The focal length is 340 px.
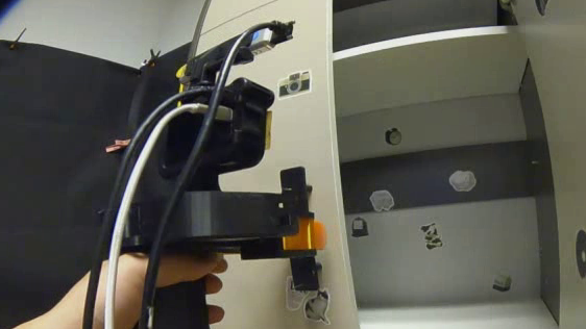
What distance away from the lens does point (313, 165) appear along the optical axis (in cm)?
36.6

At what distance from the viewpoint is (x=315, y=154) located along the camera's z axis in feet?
1.204

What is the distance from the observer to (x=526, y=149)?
1.547 feet

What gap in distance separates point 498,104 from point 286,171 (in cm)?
42.5

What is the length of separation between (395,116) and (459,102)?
0.123 m

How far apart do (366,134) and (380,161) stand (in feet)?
0.224

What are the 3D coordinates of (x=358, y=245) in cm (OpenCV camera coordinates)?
(12.2, 17.4, 60.9)

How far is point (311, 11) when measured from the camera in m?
0.419

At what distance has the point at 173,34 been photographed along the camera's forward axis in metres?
1.162

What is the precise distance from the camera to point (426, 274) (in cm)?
53.1

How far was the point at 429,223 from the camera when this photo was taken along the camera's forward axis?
544 millimetres

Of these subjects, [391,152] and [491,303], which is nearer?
[491,303]

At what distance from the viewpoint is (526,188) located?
1.512 ft

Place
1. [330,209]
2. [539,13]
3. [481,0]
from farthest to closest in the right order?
[481,0] > [330,209] > [539,13]

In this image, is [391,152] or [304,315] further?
[391,152]

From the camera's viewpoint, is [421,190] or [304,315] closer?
[304,315]

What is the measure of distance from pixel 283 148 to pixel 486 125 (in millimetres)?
370

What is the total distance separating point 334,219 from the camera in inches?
13.44

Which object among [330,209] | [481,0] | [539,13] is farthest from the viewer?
[481,0]

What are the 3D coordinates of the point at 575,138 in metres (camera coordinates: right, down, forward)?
(0.200, -0.036, 0.182)

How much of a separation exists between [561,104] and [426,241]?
40.5 cm

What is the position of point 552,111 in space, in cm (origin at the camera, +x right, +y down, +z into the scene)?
(22.2, -7.0, 23.4)

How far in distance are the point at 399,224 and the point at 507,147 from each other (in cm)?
25.3
